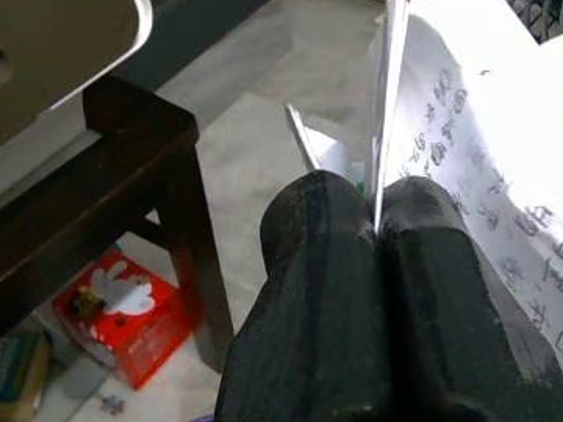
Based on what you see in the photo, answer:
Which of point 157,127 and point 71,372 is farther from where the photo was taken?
point 71,372

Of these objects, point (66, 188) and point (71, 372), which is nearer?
point (66, 188)

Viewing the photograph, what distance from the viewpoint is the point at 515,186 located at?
12.4 cm

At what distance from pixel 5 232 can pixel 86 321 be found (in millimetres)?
354

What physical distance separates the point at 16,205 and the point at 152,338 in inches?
15.27

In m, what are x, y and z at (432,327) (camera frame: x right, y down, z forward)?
(0.015, 0.012, 0.064)

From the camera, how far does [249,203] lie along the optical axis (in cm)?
108.9

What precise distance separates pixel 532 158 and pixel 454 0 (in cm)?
3.7

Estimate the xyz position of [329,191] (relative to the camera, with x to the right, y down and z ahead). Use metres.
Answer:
(0.006, -0.003, 0.085)

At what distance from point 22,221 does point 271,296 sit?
48.0cm

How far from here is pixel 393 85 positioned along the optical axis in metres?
0.103

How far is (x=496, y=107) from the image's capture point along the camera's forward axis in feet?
0.411

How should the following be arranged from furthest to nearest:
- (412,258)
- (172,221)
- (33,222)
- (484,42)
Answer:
1. (172,221)
2. (33,222)
3. (484,42)
4. (412,258)

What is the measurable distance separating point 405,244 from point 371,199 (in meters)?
0.025

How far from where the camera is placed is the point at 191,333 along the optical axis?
93.8 cm

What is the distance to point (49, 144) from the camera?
1.792 ft

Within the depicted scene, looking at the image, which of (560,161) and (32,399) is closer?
(560,161)

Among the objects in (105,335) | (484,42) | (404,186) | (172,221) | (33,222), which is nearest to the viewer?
(404,186)

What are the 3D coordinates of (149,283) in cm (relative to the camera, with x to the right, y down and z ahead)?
(-17.5, 9.6, 85.6)

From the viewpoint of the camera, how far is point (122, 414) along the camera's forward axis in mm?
868

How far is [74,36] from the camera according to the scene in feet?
1.425

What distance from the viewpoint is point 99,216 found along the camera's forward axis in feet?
1.737
